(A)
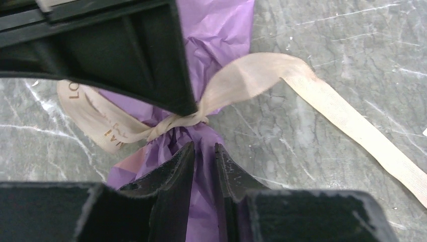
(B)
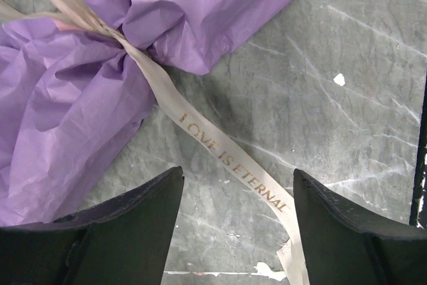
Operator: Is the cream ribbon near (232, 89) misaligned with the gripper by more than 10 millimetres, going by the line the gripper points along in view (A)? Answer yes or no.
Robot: yes
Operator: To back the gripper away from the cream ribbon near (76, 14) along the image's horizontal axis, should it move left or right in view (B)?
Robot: right
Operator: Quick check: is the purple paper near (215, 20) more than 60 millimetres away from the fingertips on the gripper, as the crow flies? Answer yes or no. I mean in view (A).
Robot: yes
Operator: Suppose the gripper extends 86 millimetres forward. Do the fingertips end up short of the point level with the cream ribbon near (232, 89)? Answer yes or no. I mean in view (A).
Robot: no
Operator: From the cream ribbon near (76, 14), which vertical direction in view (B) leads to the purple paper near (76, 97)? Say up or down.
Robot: down
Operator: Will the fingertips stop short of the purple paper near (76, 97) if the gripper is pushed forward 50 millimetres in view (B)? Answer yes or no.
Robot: no
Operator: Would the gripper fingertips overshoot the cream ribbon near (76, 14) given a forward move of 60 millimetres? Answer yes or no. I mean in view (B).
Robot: no
